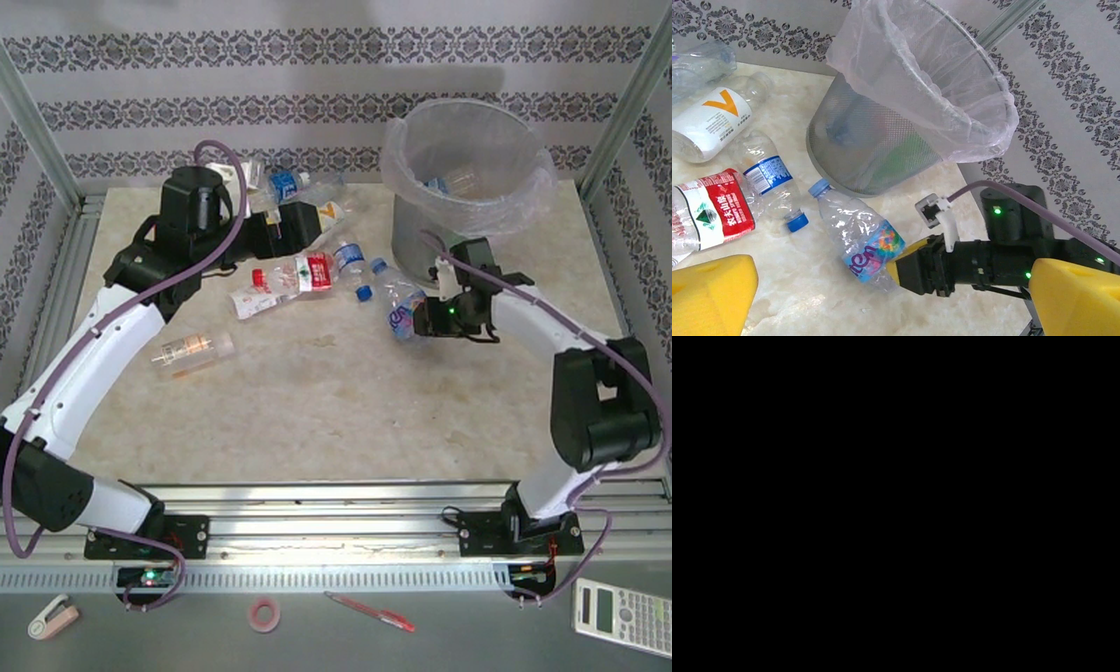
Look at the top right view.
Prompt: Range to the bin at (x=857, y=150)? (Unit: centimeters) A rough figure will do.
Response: Somewhere near 42 cm.

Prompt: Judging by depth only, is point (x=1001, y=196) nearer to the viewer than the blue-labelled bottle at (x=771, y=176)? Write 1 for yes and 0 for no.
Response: 1

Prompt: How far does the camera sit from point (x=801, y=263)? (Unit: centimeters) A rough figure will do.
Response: About 41 cm.

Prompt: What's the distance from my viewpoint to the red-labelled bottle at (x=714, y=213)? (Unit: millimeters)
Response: Around 321 mm.

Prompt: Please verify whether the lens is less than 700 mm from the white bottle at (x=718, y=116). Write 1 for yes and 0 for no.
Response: 1

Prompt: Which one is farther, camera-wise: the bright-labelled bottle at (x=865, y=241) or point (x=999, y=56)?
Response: Farther: point (x=999, y=56)

